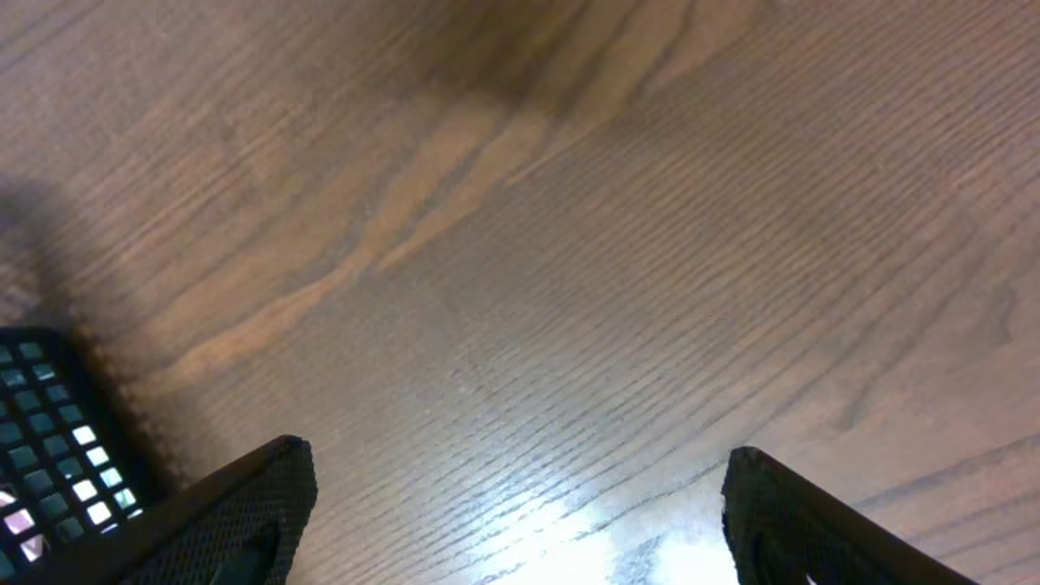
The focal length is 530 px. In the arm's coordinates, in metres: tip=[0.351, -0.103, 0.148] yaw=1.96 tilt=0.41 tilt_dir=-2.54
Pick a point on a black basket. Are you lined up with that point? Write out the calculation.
Black basket: pixel (82, 485)
Spot straight below the gripper: (547, 352)
Gap right in the picture ~ -0.210 m
Gap up in the picture ~ -0.059 m
Picture right, in the arm's axes = (cos(yaw), sin(yaw)) = (cos(1.96), sin(1.96)) = (-0.379, 0.925)
Picture up, in the arm's axes = (-sin(yaw), cos(yaw)) = (-0.925, -0.379)
Move = gap right * picture right + gap up * picture up = -0.210 * (-0.379, 0.925) + (-0.059) * (-0.925, -0.379) = (0.134, -0.172) m
Target = tip + move = (0.351, -0.103) + (0.134, -0.172) = (0.485, -0.275) m
Distance to move = sqrt(0.134**2 + (-0.172)**2) = 0.218 m
Lined up (within 0.02 m)? 0.218 >= 0.02, so no
